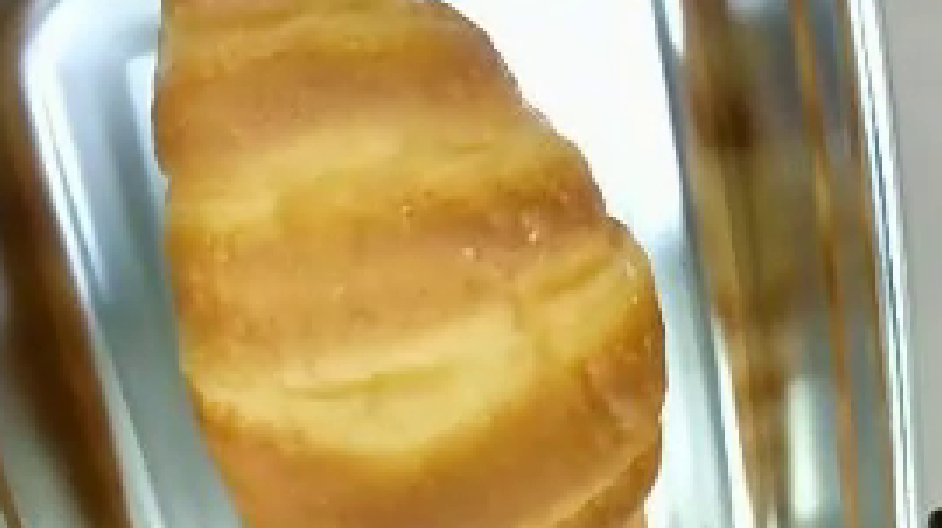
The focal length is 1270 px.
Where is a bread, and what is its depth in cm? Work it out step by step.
Position in the image: (407, 316)
Opposite edges: (181, 364), (658, 313)
Apparent size = √((658 - 181)² + (364 - 313)²) = 480 px
Real size ≈ 6.5 cm
Distance = focal length × real size / apparent size = 1270 × 6.5 / 480 = 17.2 cm
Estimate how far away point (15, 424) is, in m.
0.17
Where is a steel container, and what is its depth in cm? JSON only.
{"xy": [810, 211], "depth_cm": 17.0}
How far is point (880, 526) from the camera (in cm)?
16.6
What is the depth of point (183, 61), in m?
0.16
